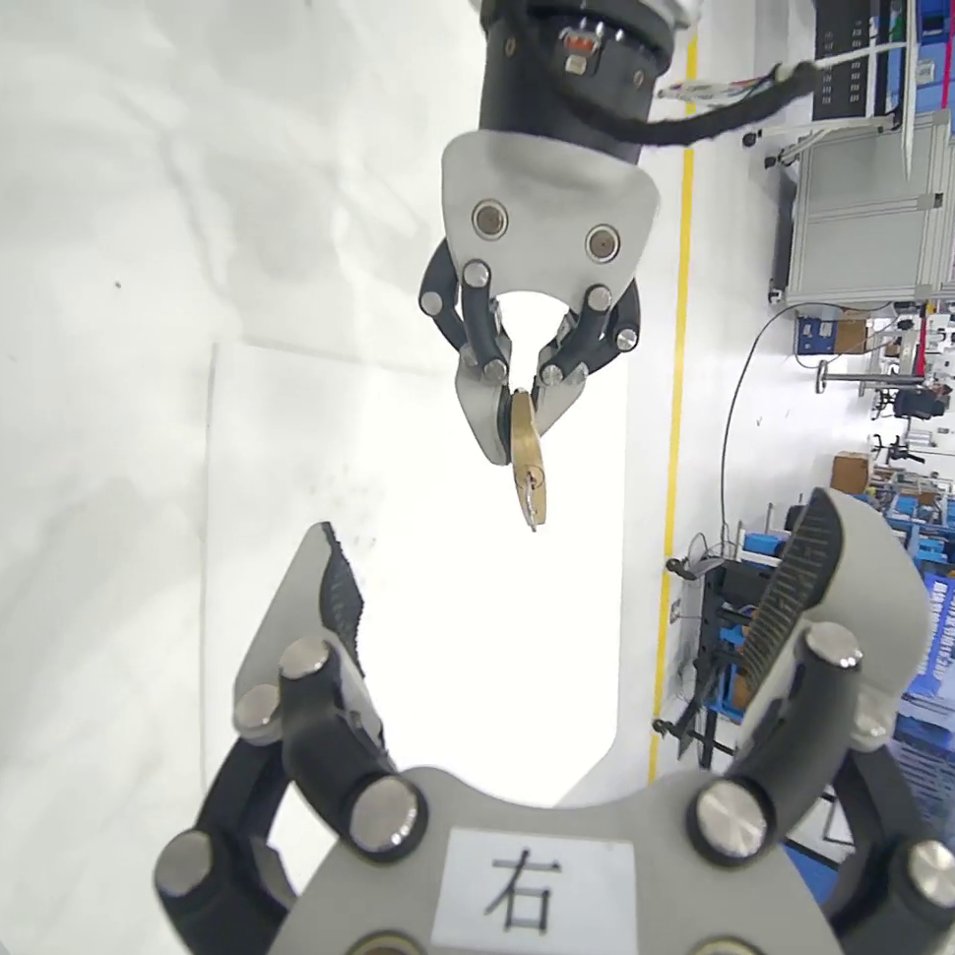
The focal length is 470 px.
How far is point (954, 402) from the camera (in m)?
5.924
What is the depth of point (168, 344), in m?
0.237
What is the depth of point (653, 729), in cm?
271.0
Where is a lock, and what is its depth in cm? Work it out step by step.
Position in the image: (527, 458)
Opposite edges: (517, 392), (536, 528)
Size in pixels = √((536 - 517)² + (528 - 392)²) = 137 px
Physical size ≈ 5.6 cm
Distance = focal length · physical size / size in pixels = 470 · 5.6 / 137 = 19.2 cm
